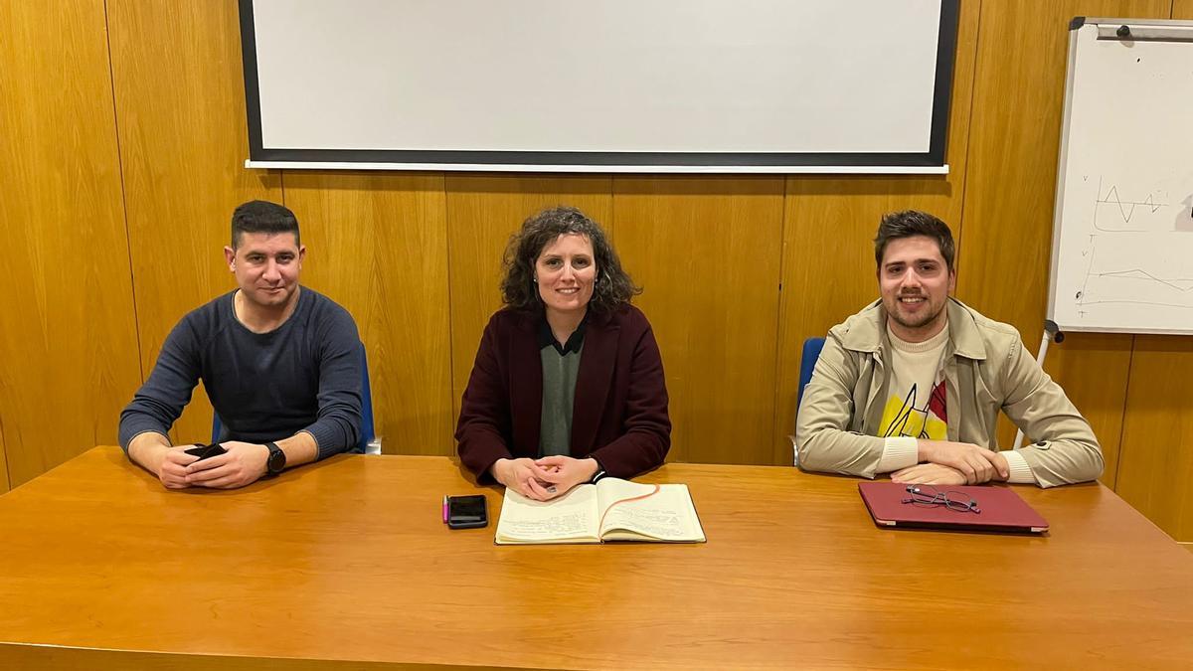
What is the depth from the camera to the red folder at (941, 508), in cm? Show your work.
Edge pixels: (864, 504), (1038, 513)
Actual span parallel to the image plane ≈ 34.5 cm
Span in the image = √((1038 − 864)² + (513 − 504)²) = 174 px
Focal length ≈ 790 px
Distance from the camera = focal length × actual span ÷ span in the image = 790 × 34.5 ÷ 174 = 156.6 cm
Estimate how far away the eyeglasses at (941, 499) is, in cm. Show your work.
Edge pixels: (902, 499), (981, 511)
Actual span parallel to the image plane ≈ 16.4 cm
Span in the image = √((981 − 902)² + (511 − 499)²) = 80 px
Distance from the camera = focal length × actual span ÷ span in the image = 790 × 16.4 ÷ 80 = 161.9 cm
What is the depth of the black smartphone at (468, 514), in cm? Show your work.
Edge pixels: (444, 512), (488, 512)
Actual span parallel to the image plane ≈ 8.8 cm
Span in the image = 488 − 444 = 44 px
Distance from the camera = focal length × actual span ÷ span in the image = 790 × 8.8 ÷ 44 = 158.0 cm
